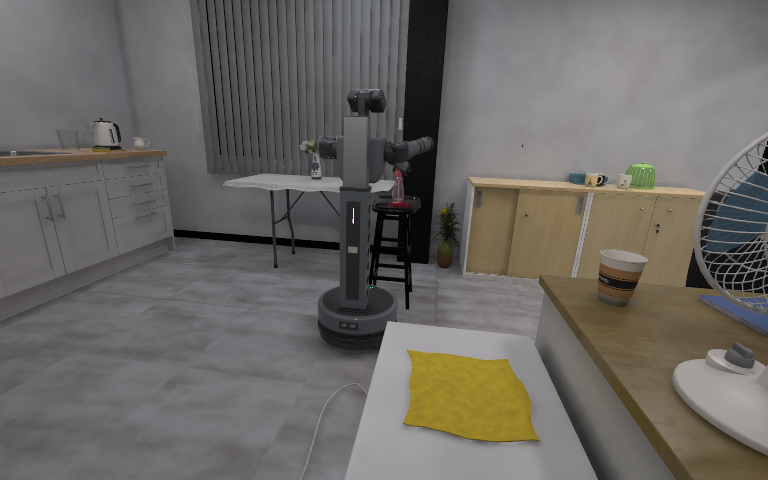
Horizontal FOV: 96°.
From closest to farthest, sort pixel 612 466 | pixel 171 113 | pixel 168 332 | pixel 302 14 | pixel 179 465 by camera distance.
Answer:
pixel 612 466, pixel 179 465, pixel 168 332, pixel 302 14, pixel 171 113

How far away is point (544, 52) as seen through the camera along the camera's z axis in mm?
2734

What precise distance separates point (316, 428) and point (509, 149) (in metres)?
2.577

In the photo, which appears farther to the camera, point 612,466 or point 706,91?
point 706,91

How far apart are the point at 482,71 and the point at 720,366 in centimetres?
280.1

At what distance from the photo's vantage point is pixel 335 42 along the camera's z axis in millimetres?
2871

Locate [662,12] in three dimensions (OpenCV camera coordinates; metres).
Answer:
(2.041, -1.667, 2.557)

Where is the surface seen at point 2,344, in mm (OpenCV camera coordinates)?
(-1961, 537, 1793)

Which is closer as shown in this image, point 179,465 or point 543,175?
point 179,465

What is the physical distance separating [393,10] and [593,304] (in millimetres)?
2792

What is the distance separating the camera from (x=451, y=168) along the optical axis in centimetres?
308.1

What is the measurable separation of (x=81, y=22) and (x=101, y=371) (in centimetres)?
288.9

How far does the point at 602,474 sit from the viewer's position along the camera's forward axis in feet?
1.961

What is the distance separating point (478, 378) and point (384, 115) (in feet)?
8.501

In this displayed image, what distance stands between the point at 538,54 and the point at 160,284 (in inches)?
132.52

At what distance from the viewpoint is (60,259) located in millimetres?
2243

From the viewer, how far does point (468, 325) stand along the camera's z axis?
214.6 cm

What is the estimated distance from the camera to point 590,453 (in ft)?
2.112

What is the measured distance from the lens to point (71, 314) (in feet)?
6.891

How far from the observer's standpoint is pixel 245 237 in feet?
11.666

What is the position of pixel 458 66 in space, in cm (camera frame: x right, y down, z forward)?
(60.9, -141.7, 284.9)

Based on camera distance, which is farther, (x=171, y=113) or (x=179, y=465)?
(x=171, y=113)

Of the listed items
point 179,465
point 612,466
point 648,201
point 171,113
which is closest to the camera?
point 612,466
